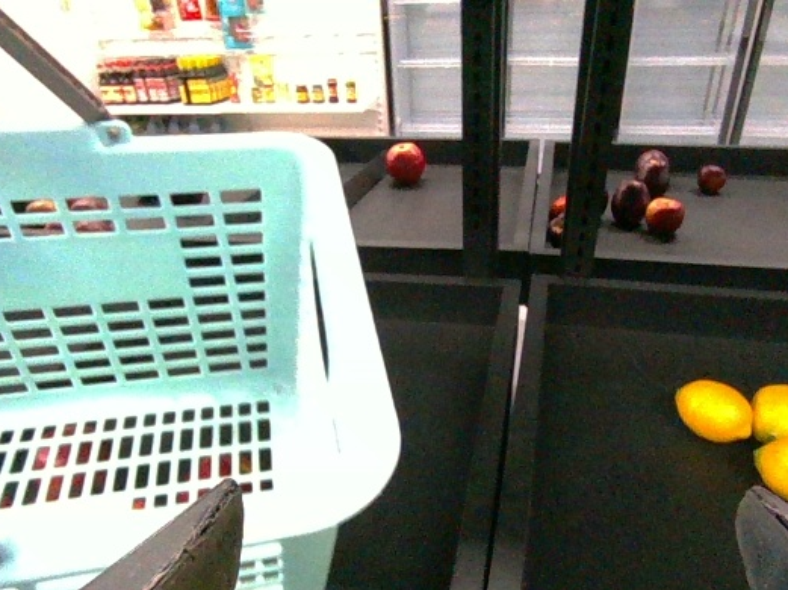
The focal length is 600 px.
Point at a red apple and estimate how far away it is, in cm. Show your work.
Position in the image: (406, 161)
Edge pixels: (384, 164), (425, 164)
Span in pixels = 425 - 384 = 41 px
True span: about 9.9 cm
Distance from the camera = focal length * true span / span in pixels = 600 * 9.9 / 41 = 144.9 cm
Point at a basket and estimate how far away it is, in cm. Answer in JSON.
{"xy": [136, 377], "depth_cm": 46.1}
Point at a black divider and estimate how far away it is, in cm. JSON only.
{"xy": [493, 451], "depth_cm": 60.6}
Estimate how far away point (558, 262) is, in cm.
95.1
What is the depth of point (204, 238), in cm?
42.1
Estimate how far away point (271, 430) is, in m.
0.449
